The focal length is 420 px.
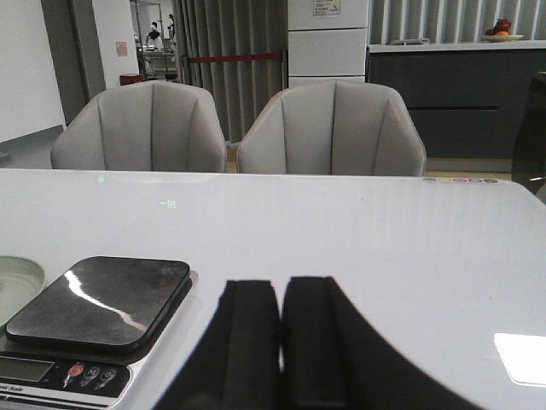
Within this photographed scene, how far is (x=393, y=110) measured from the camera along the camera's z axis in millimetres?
1064

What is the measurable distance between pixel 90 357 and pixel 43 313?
0.256 ft

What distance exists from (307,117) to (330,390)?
1.11m

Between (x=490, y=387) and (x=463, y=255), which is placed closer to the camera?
(x=490, y=387)

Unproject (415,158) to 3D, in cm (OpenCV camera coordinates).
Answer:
(34.1, -8.6, 98.8)

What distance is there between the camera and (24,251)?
1.981 feet

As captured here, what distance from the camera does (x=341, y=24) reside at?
297.6 cm

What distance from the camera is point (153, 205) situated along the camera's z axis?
0.76 m

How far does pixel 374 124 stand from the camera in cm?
109.9

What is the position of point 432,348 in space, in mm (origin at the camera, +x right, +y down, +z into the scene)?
(149, 142, 392)

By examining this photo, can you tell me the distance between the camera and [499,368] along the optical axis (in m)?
0.37

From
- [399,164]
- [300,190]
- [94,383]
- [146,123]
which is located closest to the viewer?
[94,383]

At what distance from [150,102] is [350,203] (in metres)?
0.77

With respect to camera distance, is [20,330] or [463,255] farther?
[463,255]

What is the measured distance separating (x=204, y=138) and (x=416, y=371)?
1.09 m

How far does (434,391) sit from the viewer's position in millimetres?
71

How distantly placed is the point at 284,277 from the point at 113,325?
8.23 inches

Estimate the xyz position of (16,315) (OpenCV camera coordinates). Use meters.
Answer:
(-0.237, 0.112, 0.396)

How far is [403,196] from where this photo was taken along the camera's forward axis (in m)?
0.75

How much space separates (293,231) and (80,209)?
39.2 centimetres

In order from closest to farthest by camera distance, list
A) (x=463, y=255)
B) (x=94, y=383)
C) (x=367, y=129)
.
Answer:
(x=94, y=383) < (x=463, y=255) < (x=367, y=129)

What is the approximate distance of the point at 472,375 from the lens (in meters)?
0.36

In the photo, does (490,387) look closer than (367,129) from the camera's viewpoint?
Yes
